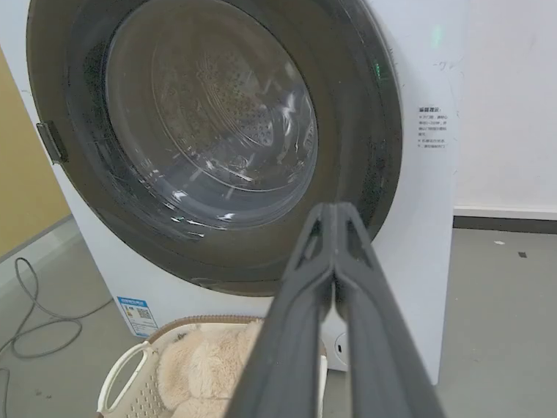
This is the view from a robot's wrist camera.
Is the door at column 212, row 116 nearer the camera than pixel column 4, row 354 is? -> Yes.
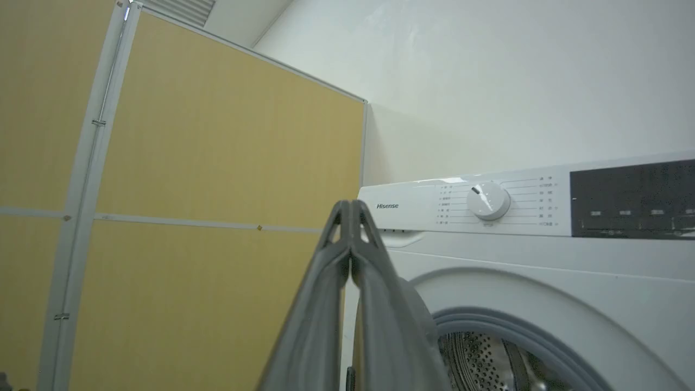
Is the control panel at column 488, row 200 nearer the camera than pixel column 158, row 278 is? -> Yes.
